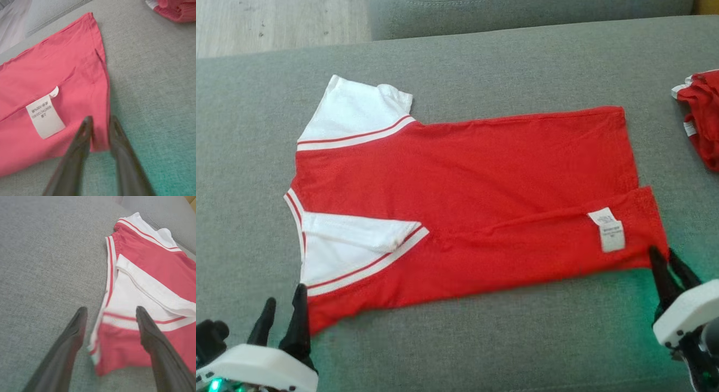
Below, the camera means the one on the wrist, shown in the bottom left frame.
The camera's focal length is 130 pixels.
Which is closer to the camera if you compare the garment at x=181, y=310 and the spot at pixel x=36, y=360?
The spot at pixel x=36, y=360 is closer to the camera.
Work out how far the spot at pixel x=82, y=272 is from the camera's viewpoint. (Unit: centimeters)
15.8 cm, roughly.
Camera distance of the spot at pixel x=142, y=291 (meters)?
Looks like 0.171 m.
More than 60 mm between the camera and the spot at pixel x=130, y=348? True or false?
True.
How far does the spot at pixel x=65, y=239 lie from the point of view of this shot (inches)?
Estimated at 6.8 in.
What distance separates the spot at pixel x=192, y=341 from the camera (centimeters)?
Roughly 16.7 cm.
